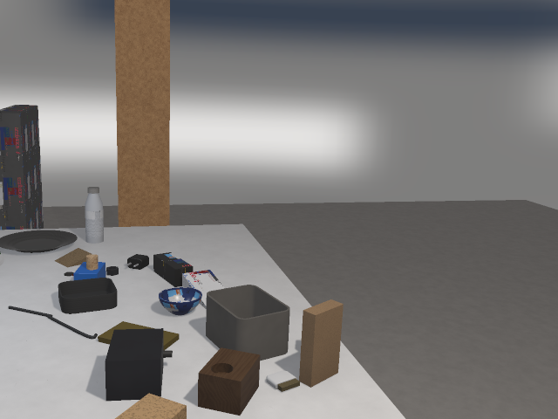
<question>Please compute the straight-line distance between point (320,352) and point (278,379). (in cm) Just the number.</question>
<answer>7.5</answer>
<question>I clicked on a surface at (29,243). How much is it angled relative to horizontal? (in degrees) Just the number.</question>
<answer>2</answer>
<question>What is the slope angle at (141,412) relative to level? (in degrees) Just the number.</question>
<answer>0</answer>
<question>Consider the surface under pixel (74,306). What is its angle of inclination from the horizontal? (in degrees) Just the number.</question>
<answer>90</answer>
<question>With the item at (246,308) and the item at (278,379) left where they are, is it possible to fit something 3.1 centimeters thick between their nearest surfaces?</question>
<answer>Yep</answer>
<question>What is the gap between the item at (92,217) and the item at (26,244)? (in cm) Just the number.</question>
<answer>2.3</answer>
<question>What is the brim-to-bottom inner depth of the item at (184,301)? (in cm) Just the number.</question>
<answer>3.2</answer>
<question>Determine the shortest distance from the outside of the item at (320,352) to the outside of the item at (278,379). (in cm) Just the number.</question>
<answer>0.5</answer>
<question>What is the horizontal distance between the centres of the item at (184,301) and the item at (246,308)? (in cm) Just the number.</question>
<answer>18.0</answer>
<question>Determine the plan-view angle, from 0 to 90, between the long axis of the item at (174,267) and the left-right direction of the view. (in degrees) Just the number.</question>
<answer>55</answer>
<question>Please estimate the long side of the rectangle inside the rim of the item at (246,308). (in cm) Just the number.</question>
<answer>12.9</answer>
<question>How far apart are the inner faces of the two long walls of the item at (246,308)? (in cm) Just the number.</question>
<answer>9.3</answer>
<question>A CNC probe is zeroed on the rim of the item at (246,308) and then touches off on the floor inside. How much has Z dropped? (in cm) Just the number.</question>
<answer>7.4</answer>
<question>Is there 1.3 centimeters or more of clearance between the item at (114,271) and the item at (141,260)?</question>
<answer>Yep</answer>
